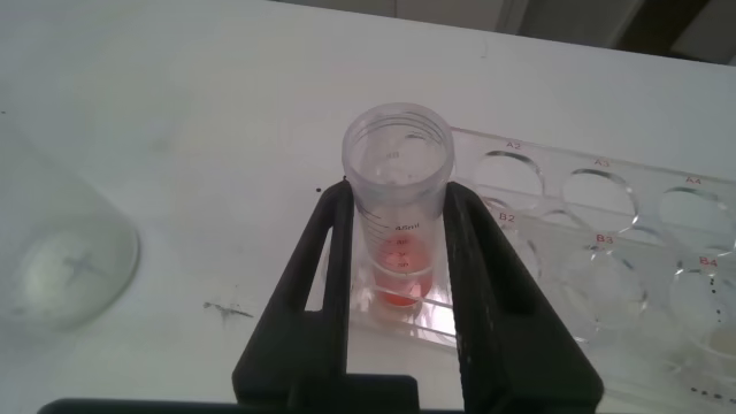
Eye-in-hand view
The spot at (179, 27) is 0.00 metres above the work surface.
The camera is 0.20 metres above the work surface.
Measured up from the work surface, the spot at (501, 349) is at 0.12 metres.
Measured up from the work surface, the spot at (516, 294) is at 0.11 metres.
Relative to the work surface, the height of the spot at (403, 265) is 0.06 metres.
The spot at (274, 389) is 0.13 metres above the work surface.
